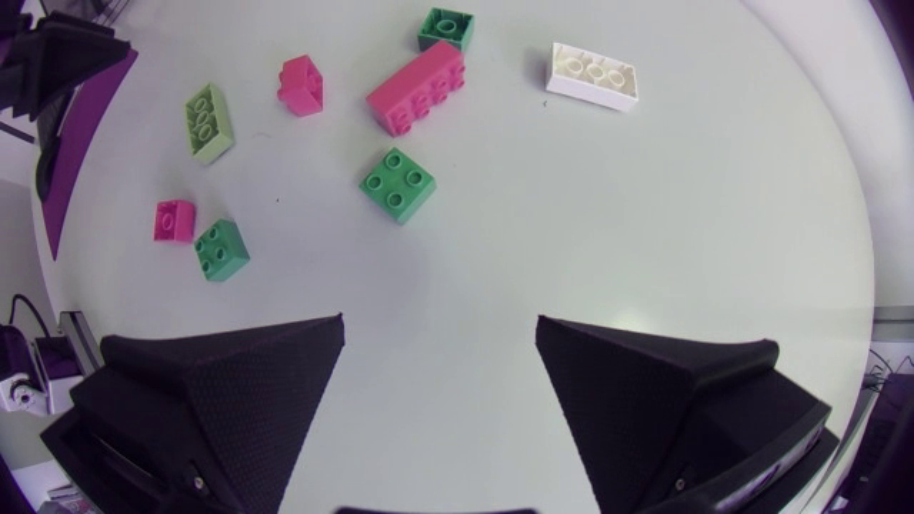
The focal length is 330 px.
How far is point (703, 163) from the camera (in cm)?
19.2
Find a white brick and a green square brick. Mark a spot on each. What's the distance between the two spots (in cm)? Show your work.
White brick: at (591, 74), depth: about 18.3 cm
Green square brick: at (397, 186), depth: about 17.7 cm
Gap in the image plane: about 14.9 cm
Depth gap = 18.3 - 17.7 = 0.6 cm
Total distance = sqrt(gap in the image plane^2 + depth gap^2) = sqrt(14.9^2 + 0.6^2) = 14.9 cm
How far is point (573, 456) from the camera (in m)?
0.172
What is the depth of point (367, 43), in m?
0.212
